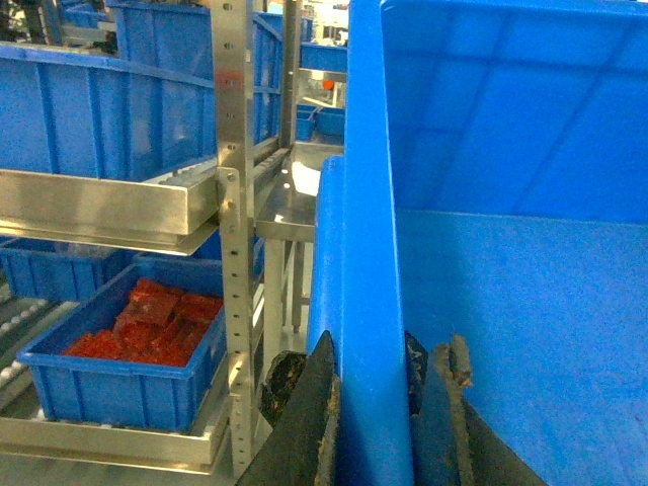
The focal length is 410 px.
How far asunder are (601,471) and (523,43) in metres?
0.233

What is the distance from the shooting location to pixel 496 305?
0.920 feet

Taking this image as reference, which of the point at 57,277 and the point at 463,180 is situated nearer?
the point at 463,180

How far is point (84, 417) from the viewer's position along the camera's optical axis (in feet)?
2.734

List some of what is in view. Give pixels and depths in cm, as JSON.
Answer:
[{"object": "large blue box", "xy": [100, 111], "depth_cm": 52.9}]

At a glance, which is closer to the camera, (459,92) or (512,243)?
(459,92)

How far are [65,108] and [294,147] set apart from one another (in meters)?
0.757

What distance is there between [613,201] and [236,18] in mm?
494

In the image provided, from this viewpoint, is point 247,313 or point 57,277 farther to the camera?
point 57,277

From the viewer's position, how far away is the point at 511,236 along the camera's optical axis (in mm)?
312

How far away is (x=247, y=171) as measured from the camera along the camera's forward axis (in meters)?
0.645

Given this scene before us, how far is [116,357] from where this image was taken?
97.7cm

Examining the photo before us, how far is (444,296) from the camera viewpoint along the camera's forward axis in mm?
280

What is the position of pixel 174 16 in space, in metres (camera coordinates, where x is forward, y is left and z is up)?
(0.968, 0.378, 0.561)

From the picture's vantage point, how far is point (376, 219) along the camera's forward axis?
10.9 cm

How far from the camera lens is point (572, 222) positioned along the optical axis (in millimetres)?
323

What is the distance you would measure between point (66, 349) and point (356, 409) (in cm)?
110.9

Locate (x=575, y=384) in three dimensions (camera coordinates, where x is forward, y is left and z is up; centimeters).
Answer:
(25.3, -15.0, -8.3)
